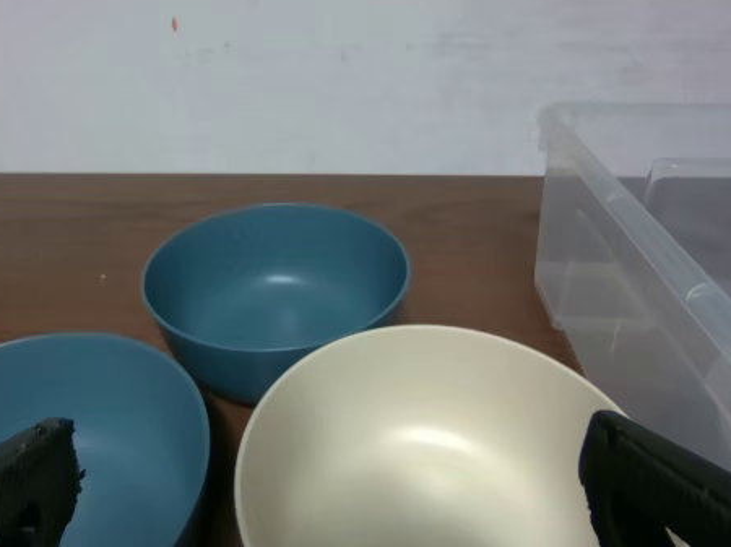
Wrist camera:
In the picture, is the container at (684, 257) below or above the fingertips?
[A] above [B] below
[A] above
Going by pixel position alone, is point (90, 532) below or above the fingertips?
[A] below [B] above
[A] below
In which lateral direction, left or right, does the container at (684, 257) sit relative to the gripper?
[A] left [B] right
[B] right
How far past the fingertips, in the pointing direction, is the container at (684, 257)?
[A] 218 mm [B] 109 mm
[B] 109 mm
